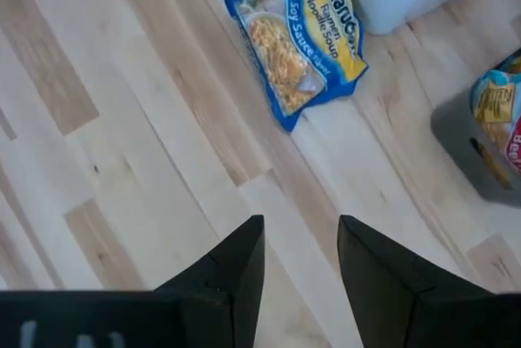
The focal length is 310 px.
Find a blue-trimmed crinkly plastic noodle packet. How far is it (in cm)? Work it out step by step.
Position in the image: (302, 33)
Edges: (256, 66), (358, 22)
Span in the image = √((358 − 256)² + (66 − 22)²) = 111 px
Real span ≈ 11.1 cm
Distance from the camera = focal length × real span / span in the image = 310 × 11.1 / 111 = 31.0 cm
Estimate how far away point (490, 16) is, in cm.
34.3
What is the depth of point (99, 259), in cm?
33.4
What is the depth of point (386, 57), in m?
0.343
